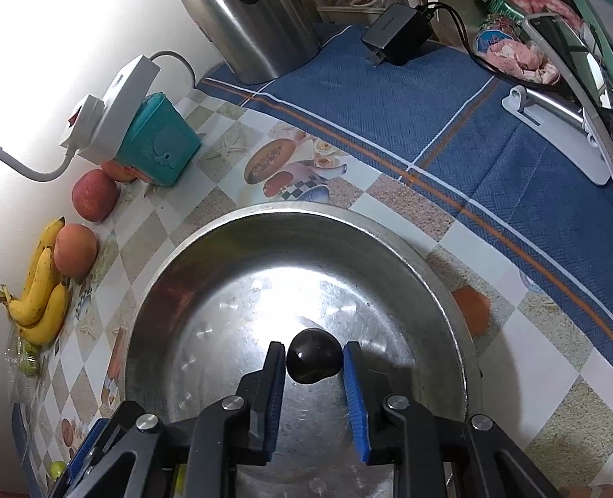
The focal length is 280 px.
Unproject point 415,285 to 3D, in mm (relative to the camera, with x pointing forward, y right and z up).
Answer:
(124, 51, -17)

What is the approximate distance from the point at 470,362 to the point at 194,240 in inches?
6.97

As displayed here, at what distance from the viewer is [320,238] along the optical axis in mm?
161

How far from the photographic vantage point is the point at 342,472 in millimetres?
120

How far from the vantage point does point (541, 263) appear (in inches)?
4.90

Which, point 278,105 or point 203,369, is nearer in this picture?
point 203,369

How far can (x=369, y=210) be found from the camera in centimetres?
18.0

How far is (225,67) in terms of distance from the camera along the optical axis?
0.378 m

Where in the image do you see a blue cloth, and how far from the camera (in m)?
(450,109), 0.192 m

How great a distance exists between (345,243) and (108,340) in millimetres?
260

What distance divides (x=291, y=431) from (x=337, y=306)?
0.081 m

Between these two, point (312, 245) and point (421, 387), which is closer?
point (421, 387)

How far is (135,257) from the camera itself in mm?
256

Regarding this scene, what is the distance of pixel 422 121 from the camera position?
7.72 inches

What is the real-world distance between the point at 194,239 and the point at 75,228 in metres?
0.243

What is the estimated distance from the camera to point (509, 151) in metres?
0.160

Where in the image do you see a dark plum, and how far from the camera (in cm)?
(313, 360), 11.3 cm

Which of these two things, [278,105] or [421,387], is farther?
[278,105]

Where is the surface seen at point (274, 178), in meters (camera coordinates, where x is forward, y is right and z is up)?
(0.222, -0.026, 0.057)
